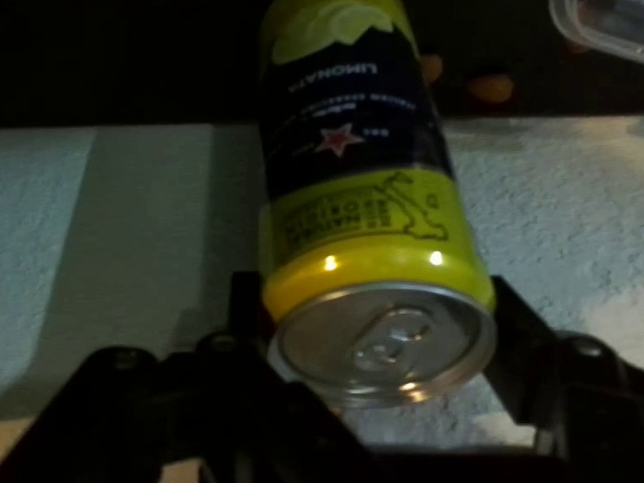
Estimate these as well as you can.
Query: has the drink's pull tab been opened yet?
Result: No, the top still looks sealed.
Query: Can you see whether the spot at pixel (50,265) or the spot at pixel (563,65) is farther from the camera?
Result: spot at pixel (563,65)
Query: I need to know if the spot at pixel (574,281) is closer than 0.39 m to the camera.
Result: yes
Query: is the spot at pixel (32,161) more distant from the lens than the spot at pixel (451,315)
Result: yes
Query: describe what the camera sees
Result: A yellow and dark blue drink can sits between black gripper fingers, with a pale textured surface and a dark area behind it.
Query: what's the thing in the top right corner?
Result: part of a clear plastic container
Query: Need the farther of the can at pixel (360,149) and the point at pixel (144,235) from the camera.
Result: point at pixel (144,235)
